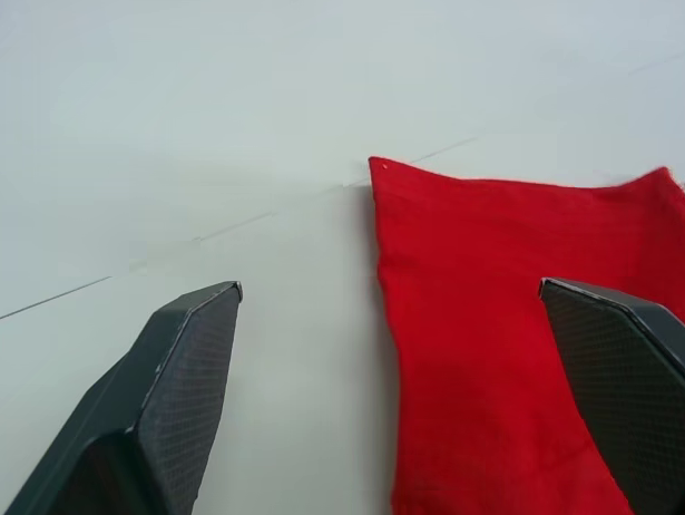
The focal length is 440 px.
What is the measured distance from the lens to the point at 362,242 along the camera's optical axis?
156 mm

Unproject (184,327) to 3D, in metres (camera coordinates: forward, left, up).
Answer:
(0.070, 0.025, -0.011)

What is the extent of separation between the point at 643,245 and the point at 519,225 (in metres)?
0.049

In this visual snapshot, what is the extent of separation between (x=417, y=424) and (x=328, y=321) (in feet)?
0.129

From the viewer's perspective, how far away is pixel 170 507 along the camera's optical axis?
0.198 ft

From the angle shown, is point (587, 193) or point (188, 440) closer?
point (188, 440)

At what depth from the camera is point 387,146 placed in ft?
0.617

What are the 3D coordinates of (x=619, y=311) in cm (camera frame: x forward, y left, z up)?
(7.1, -4.6, -0.9)

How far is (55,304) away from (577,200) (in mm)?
191

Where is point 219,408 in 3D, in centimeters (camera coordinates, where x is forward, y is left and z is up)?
(8.1, 2.3, -2.8)

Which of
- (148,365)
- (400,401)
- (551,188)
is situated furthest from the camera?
(551,188)

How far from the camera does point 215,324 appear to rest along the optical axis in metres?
0.083

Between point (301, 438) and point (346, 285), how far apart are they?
0.166 ft

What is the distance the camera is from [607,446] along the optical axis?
0.074 m

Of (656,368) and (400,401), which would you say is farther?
(400,401)

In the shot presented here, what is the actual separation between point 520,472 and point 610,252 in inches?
3.94

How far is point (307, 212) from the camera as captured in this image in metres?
0.164

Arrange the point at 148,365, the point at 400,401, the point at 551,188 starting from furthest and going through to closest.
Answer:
the point at 551,188
the point at 400,401
the point at 148,365

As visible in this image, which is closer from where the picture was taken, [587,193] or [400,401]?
[400,401]

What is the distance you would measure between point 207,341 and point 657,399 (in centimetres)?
7.2

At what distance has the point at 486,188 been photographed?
0.558 ft

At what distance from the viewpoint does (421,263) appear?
14.7cm

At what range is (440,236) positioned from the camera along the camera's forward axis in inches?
6.10
